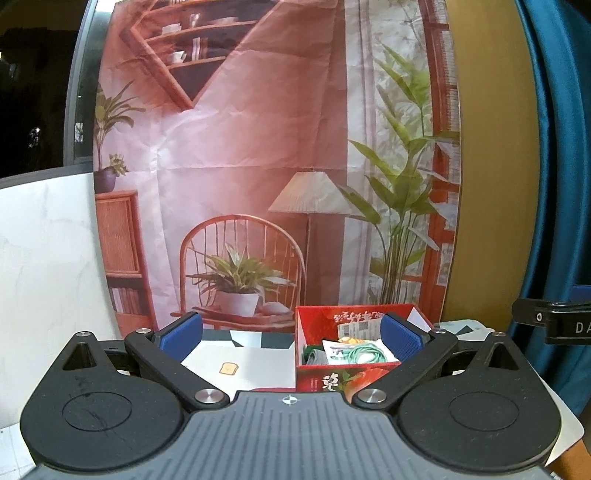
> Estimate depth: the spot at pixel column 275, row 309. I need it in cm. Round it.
About 87 cm
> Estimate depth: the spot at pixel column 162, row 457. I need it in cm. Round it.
About 4 cm
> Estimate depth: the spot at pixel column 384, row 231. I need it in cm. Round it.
About 79 cm
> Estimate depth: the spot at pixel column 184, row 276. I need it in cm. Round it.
About 85 cm
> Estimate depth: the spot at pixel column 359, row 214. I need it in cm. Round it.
About 78 cm
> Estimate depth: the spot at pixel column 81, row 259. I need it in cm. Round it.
About 74 cm
